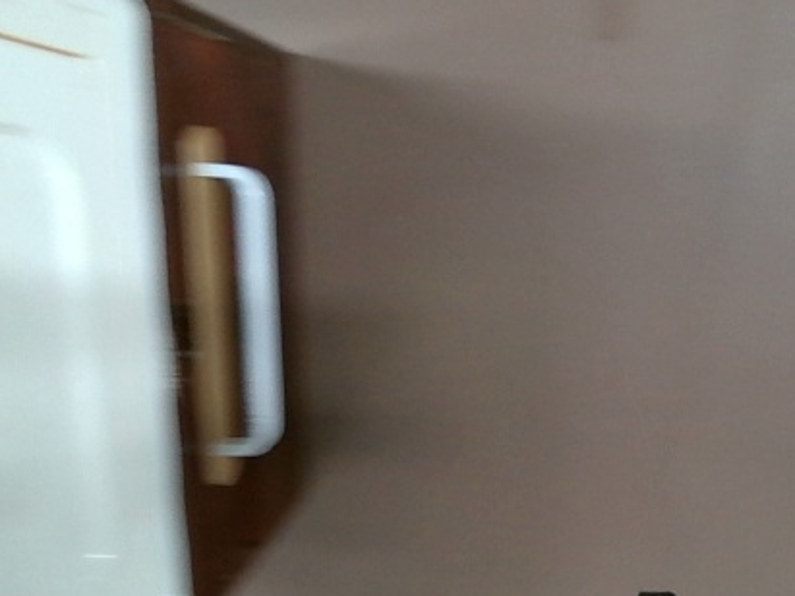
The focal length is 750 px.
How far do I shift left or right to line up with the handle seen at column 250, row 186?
0.108m to the left

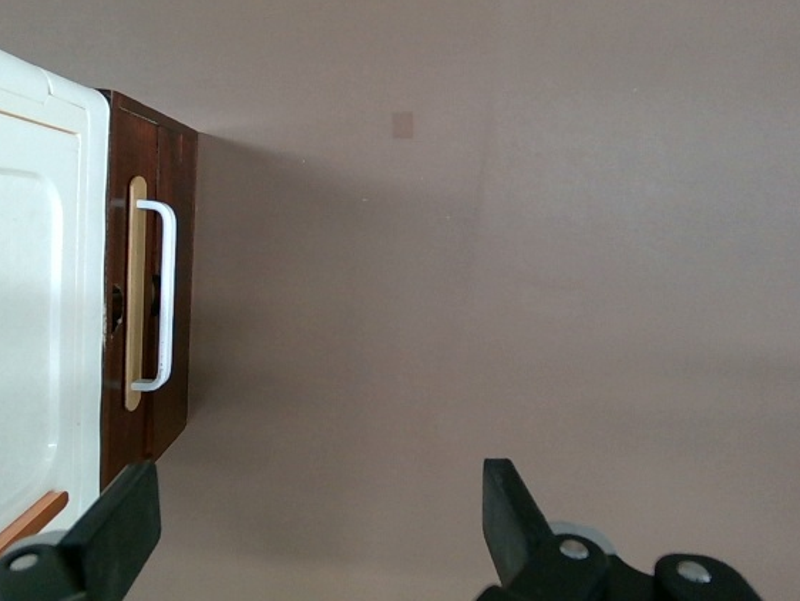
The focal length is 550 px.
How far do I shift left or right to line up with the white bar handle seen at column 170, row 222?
0.151m to the left

